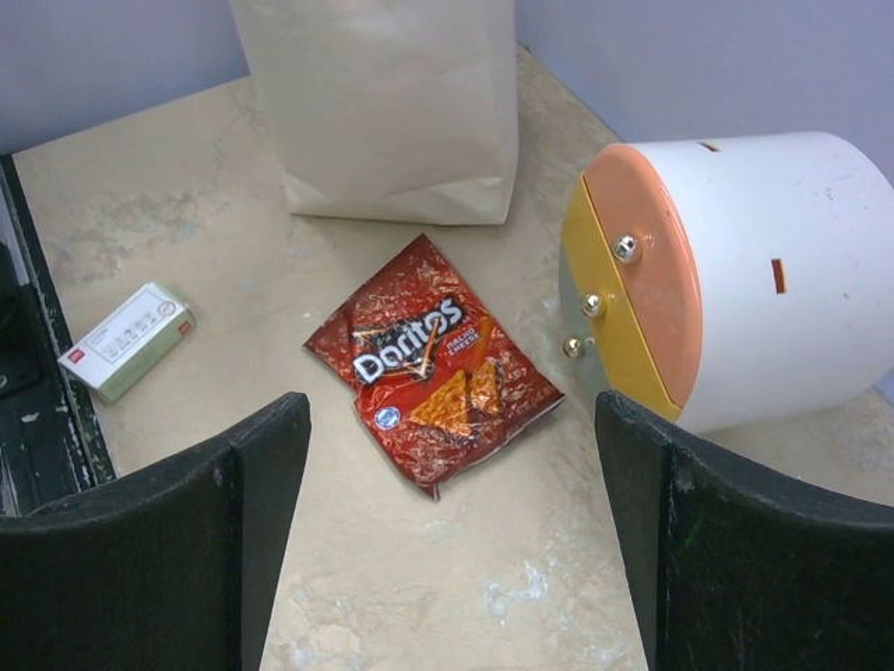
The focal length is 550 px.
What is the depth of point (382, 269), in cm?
59.5
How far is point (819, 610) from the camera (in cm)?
6.1
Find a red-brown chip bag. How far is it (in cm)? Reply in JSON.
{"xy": [449, 390], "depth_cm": 53.3}
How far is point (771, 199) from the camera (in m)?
0.357
